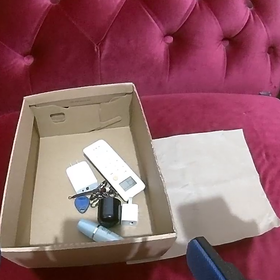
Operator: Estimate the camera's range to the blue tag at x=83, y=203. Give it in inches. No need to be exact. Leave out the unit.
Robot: 14
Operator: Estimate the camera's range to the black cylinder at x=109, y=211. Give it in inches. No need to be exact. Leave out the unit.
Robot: 13
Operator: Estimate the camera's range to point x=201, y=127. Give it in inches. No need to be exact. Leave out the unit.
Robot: 21
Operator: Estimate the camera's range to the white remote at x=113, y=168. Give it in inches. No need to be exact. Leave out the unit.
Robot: 16
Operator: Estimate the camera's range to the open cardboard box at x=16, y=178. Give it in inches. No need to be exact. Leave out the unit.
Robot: 12
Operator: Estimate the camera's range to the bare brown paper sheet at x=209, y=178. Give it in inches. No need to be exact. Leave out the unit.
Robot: 17
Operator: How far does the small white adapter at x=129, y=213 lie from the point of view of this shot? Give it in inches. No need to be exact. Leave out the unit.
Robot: 13
